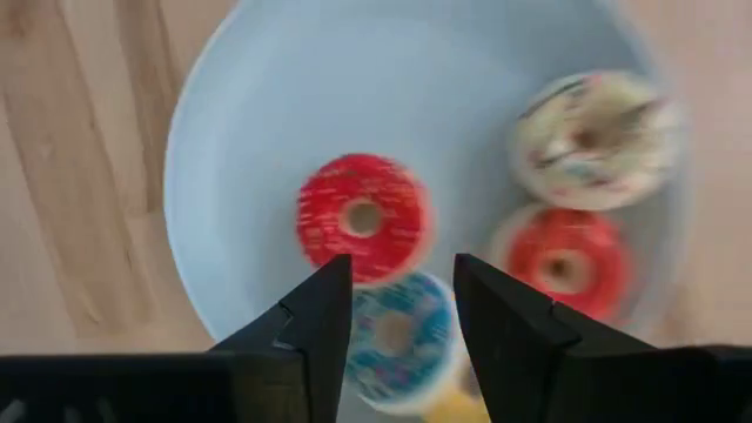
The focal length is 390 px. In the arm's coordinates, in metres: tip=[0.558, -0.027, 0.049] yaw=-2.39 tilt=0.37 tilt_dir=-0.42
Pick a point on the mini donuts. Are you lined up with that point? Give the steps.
Mini donuts: pixel (362, 220)
Where the gripper would land: (416, 262)
Gap right in the picture ≈ -0.020 m
Gap up in the picture ≈ 0.015 m
Picture right, in the arm's axes = (cos(yaw), sin(yaw)) = (cos(-2.39), sin(-2.39)) = (-0.731, -0.683)
Picture up, in the arm's axes = (-sin(yaw), cos(yaw)) = (0.683, -0.731)
Move = gap right · picture right + gap up · picture up = -0.020 · (-0.731, -0.683) + 0.015 · (0.683, -0.731) = (0.025, 0.003) m
Target = tip + move = (0.558, -0.027) + (0.025, 0.003) = (0.583, -0.024) m
Distance to move = √(0.025² + 0.003²) = 0.025 m
Lined up (within 0.02 m)? 0.025 ≥ 0.02, so no
